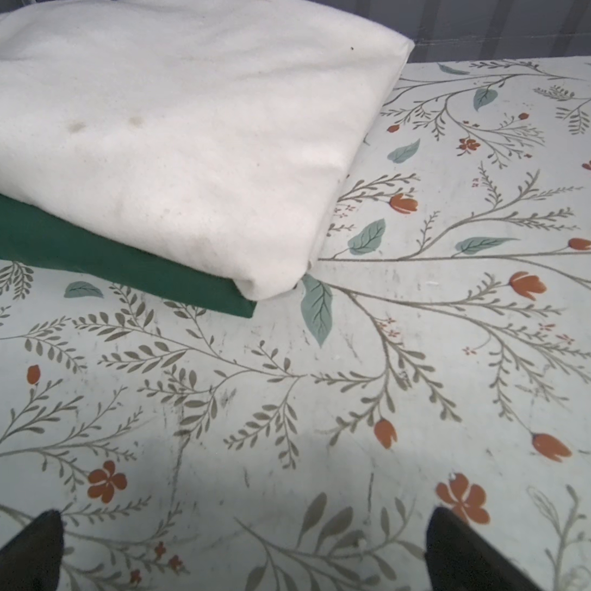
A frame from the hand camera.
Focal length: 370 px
Query: Is the gripper currently to the right of the floral table cover at pixel x=509, y=358, so that it must move left?
Result: no
Query: how far till the fingertips are even with the floral table cover at pixel x=509, y=358
In centimetres, please.
Result: 6.7 cm
